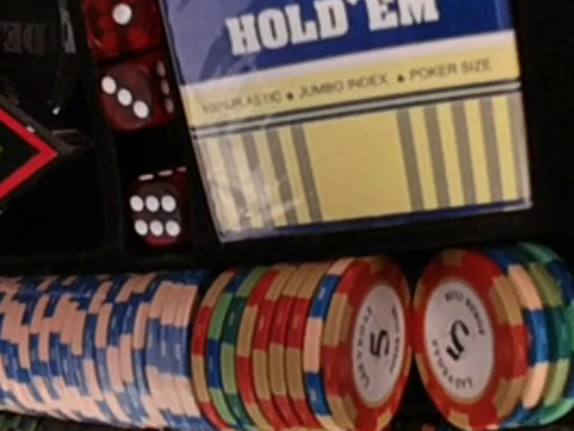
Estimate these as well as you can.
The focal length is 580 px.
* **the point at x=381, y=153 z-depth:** 0.107 m
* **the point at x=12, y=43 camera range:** 0.136 m
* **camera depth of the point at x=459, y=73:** 0.097 m
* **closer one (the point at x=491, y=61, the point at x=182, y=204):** the point at x=491, y=61
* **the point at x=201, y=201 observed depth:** 0.125 m
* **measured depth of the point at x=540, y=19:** 0.090 m
